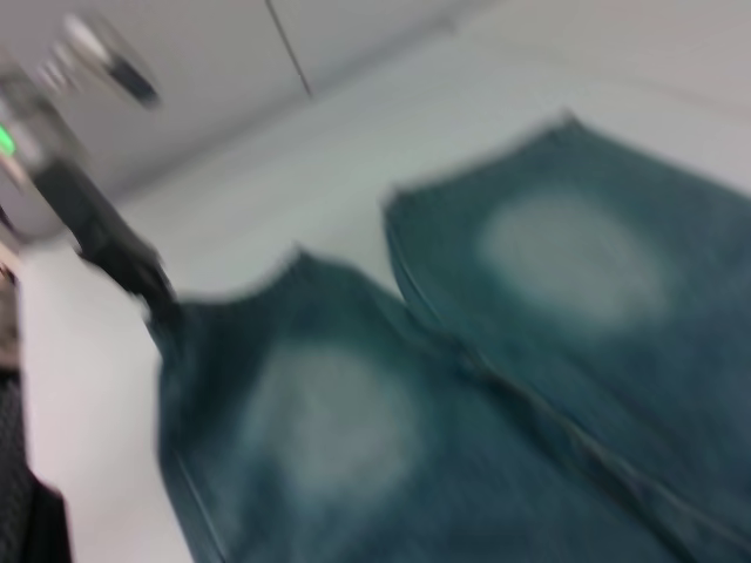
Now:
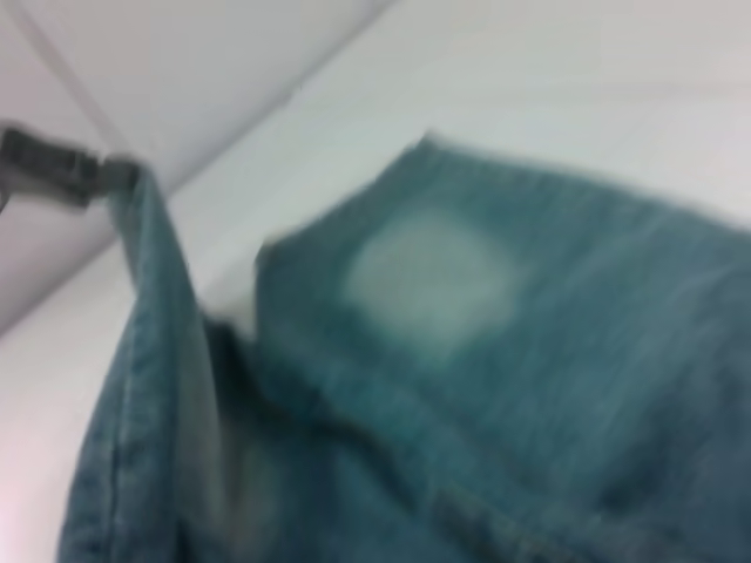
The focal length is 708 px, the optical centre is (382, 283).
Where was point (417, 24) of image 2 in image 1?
out of view
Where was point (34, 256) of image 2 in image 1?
[178, 138]
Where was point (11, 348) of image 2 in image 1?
[147, 224]
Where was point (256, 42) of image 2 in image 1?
out of view
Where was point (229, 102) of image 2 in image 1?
[385, 22]
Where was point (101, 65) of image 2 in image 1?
out of view
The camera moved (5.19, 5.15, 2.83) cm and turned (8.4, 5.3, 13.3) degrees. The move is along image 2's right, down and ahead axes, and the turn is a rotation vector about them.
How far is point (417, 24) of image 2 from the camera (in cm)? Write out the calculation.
Same point in image 1: out of view, so can't triangulate
Depth by eye ~ 84.8 cm
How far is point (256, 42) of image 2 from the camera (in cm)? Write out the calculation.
Same point in image 1: out of view, so can't triangulate
Depth by eye ~ 89.5 cm
